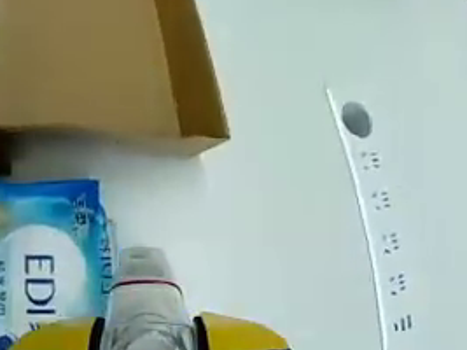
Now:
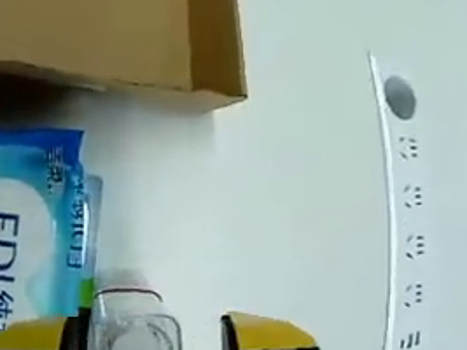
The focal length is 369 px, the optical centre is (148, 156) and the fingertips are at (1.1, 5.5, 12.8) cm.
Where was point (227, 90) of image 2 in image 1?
[212, 133]
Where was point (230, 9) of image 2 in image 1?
[205, 63]
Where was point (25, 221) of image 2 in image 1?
[59, 260]
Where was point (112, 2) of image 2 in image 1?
[110, 67]
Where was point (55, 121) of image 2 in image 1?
[67, 174]
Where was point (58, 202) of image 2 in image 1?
[85, 241]
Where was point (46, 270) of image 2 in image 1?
[82, 299]
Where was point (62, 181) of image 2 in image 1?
[86, 223]
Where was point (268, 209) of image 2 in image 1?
[258, 229]
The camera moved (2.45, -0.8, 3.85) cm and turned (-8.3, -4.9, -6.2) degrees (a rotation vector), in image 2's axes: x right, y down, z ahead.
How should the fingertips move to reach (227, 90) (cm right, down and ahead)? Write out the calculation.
Match in image 1: (212, 133)
Lens distortion: small
Without the rotation = (212, 133) rotated by (8.3, 4.9, 6.2) degrees = (252, 87)
Shift in x = 252 - 227 = 25 px
Pixels from centre = 252 - 148 = 104 px
Depth = (focal length * move right - pixels from centre * move ahead) / shift = (369 * 2.45 - 104 * 3.85) / 25 = (904.05 - 400.4) / 25 = 503.65 / 25 = 20.1 cm
Right of the camera: about 4.5 cm
Down from the camera: about -3.7 cm
From the fingertips = (right, down, depth) - fingertips = (4.5, -3.7, 20.1) - (1.1, 5.5, 12.8) = (3.4, -9.2, 7.3) cm
Would closing now pinch that exact spot? no
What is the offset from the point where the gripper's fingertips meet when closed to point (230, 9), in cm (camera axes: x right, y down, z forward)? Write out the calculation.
Match in image 1: (205, 63)
Lens distortion: too large to triangulate
Depth: about 21.5 cm
Right of the camera: about 5.1 cm
Down from the camera: about -9.2 cm
From the fingertips = (right, down, depth) - fingertips = (5.1, -9.2, 21.5) - (1.1, 5.5, 12.8) = (4.0, -14.7, 8.7) cm
Would closing now pinch that exact spot? no
